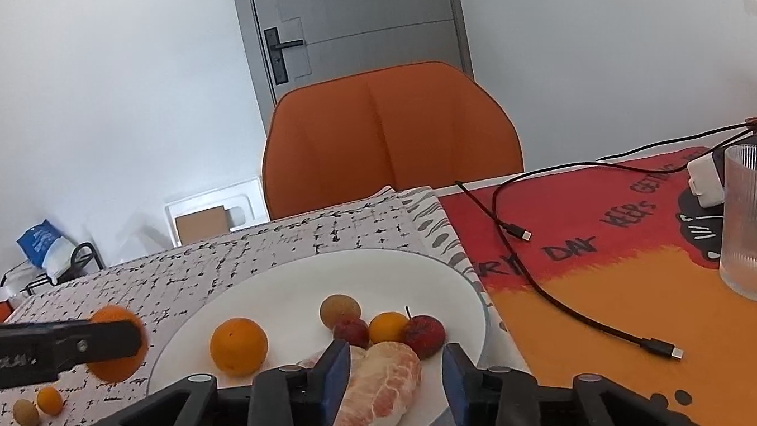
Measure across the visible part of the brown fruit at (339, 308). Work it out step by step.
Real size ≈ 2.7 cm
Edges: (320, 317), (356, 302)
Apparent size = √((356 - 320)² + (317 - 302)²) = 39 px
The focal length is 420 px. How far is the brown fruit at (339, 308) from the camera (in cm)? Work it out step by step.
Distance from the camera = focal length × real size / apparent size = 420 × 2.7 / 39 = 29.1 cm
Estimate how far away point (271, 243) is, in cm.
45.2
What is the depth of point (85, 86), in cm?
135.5
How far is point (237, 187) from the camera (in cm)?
165.5
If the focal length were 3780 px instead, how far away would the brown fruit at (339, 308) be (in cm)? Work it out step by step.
Distance from the camera = focal length × real size / apparent size = 3780 × 2.7 / 39 = 261.7 cm
